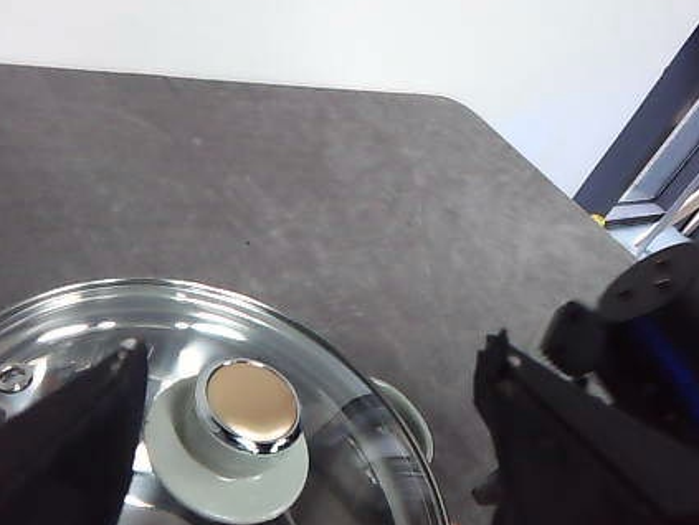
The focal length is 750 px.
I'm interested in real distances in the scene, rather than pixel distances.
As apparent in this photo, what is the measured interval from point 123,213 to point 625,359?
44.7cm

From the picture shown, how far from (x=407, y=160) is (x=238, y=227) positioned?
321 mm

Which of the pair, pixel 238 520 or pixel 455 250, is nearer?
pixel 238 520

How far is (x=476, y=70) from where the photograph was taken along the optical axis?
45.27 inches

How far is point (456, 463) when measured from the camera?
1.961 feet

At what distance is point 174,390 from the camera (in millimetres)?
310

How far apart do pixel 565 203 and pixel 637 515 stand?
1010mm

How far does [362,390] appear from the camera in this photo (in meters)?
0.414

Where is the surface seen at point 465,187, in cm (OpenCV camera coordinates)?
(14.8, -9.7, 96.2)

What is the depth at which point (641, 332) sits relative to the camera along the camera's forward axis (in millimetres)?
318

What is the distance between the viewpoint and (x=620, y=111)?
1.480 metres

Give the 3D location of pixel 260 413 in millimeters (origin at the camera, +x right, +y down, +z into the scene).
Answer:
(-35, 59, 294)

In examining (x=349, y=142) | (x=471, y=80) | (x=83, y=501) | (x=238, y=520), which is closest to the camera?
(x=83, y=501)

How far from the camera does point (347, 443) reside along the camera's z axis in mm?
407

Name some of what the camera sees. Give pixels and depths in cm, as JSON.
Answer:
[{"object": "lid", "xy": [53, 360], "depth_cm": 36.5}, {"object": "knob", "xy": [252, 405], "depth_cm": 29.5}]

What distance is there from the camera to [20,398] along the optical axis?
1.149 feet
